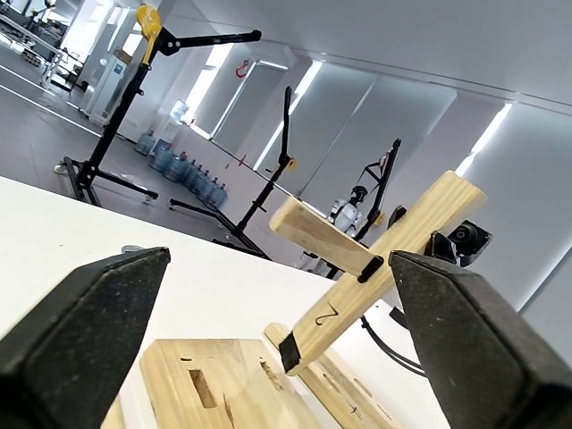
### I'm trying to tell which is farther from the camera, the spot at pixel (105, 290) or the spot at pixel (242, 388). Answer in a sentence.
Comparing how far the spot at pixel (105, 290) and the spot at pixel (242, 388) are from the camera, the farther is the spot at pixel (242, 388).

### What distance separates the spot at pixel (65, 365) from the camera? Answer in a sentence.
The z-distance from the camera to the spot at pixel (65, 365) is 2.0 in.

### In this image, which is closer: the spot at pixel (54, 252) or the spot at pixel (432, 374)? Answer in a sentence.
Measured from the camera, the closer of the spot at pixel (54, 252) and the spot at pixel (432, 374) is the spot at pixel (432, 374).

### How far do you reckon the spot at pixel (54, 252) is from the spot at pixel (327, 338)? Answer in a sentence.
The vector from the spot at pixel (54, 252) to the spot at pixel (327, 338) has a length of 11.8 in.

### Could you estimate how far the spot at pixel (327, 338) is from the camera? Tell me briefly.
The spot at pixel (327, 338) sits 10.2 in from the camera.

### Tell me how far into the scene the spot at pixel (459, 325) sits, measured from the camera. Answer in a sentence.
From the lens, the spot at pixel (459, 325) is about 2.4 in away.

